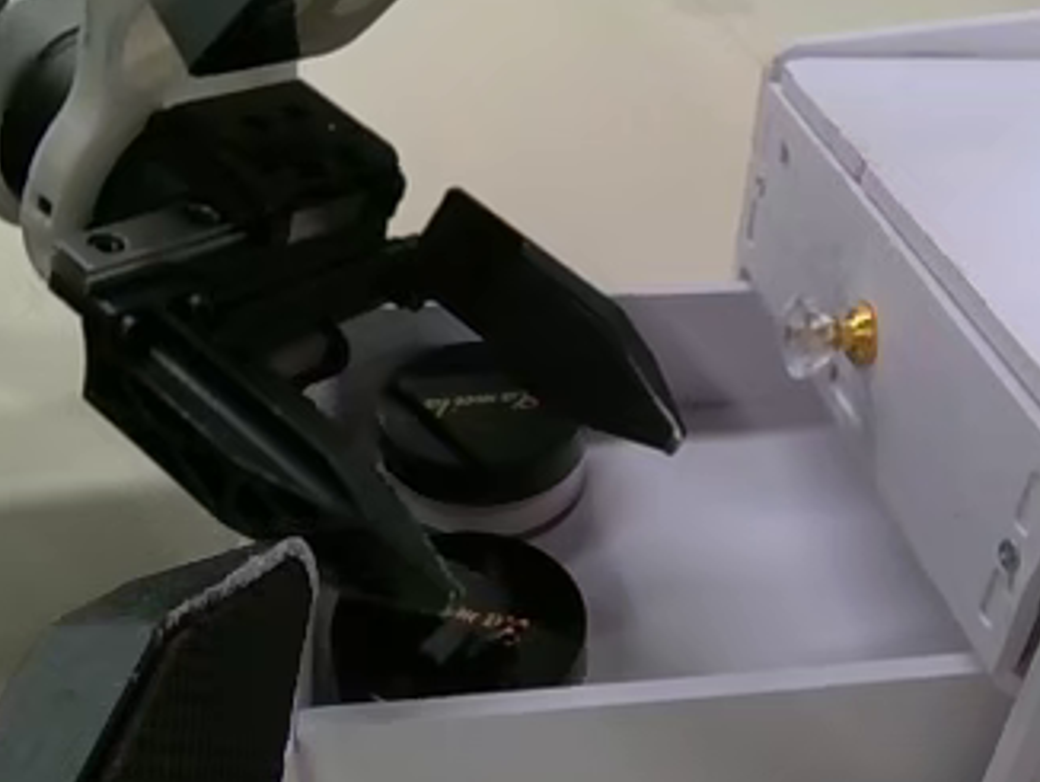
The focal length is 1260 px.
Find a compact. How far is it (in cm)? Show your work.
Pixel: (476, 454)
Endpoints: (389, 379), (556, 523)
Size in the image = √((556 - 389)² + (523 - 379)²) = 221 px
Physical size ≈ 5.5 cm
Distance = focal length · physical size / size in the image = 1260 · 5.5 / 221 = 31.4 cm
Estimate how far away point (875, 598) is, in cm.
30.7
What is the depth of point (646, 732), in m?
0.232
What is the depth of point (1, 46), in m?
0.248
